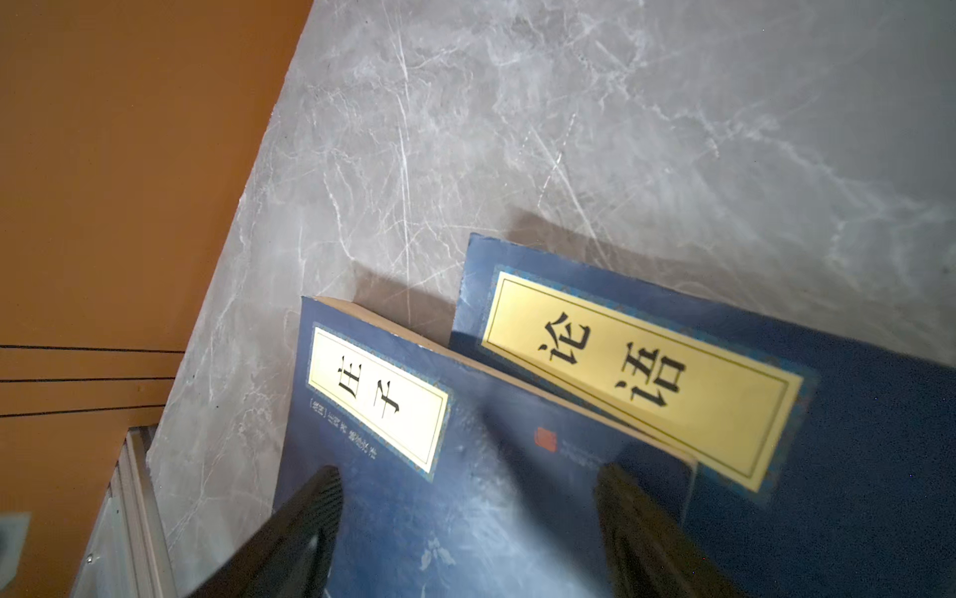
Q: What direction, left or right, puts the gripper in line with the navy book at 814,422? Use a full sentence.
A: Relative to my fingers, the navy book at 814,422 is on my right.
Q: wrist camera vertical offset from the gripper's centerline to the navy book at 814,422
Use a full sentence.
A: In the gripper frame, the vertical correction needed to align with the navy book at 814,422 is 2.6cm up.
